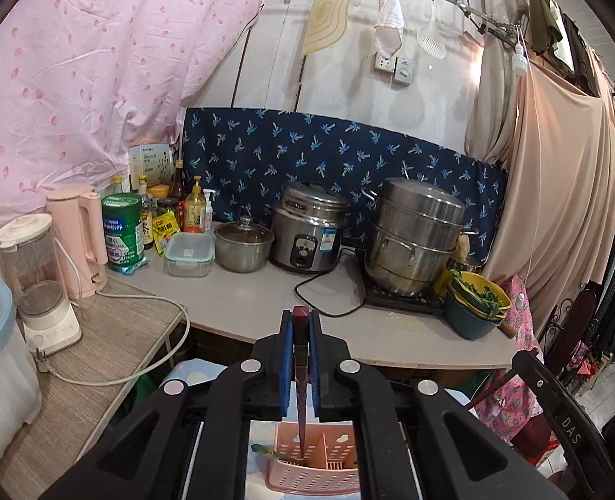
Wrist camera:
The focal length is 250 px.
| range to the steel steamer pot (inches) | 24.9 |
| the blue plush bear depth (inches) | can't see any blue plush bear |
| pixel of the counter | (259, 305) |
